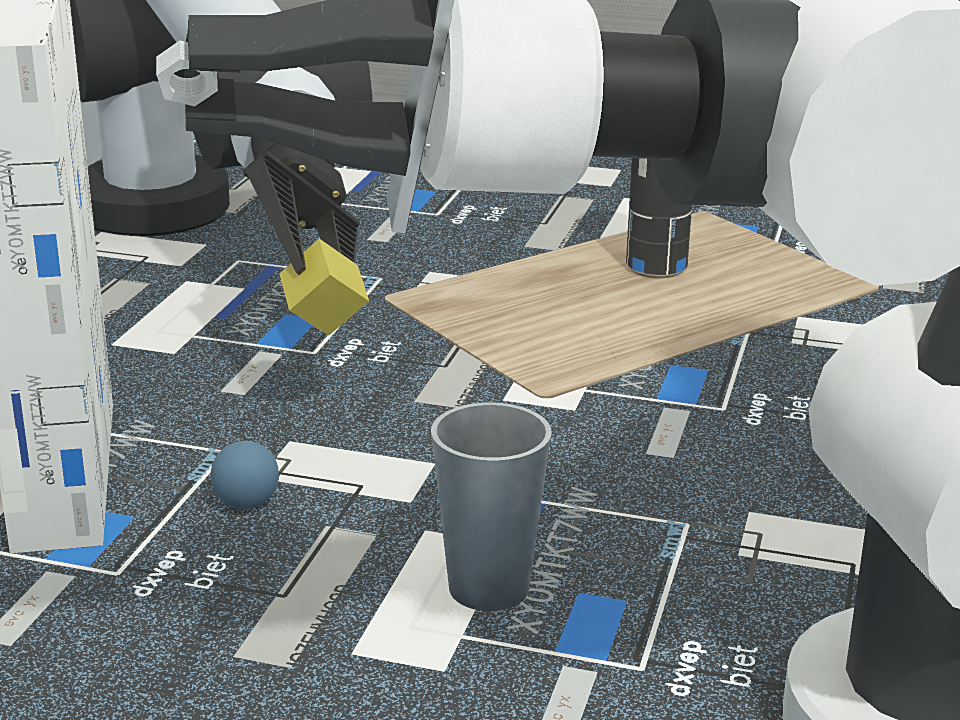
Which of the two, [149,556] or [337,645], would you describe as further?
[149,556]

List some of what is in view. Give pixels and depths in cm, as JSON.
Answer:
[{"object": "ball", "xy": [244, 474], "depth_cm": 94.8}, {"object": "block", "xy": [324, 288], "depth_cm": 99.6}]

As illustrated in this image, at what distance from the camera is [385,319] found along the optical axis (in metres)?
1.234

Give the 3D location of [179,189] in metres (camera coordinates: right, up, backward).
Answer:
(-0.273, 0.155, -1.401)

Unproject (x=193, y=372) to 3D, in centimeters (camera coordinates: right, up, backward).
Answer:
(-21.3, -0.9, -114.6)

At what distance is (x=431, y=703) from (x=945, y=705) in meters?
0.257

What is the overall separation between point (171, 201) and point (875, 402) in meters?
0.836

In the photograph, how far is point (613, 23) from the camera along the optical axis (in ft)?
5.362

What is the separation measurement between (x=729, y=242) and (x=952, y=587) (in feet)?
2.450

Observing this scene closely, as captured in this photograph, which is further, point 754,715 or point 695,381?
point 695,381

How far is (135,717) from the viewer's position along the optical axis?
2.593 ft

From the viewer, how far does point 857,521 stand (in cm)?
96.7

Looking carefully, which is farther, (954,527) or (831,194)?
(954,527)

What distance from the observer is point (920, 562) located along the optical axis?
667mm

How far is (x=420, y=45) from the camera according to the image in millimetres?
534

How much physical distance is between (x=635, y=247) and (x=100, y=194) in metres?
0.484

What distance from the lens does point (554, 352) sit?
1178 mm

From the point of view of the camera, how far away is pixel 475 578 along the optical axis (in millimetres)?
866
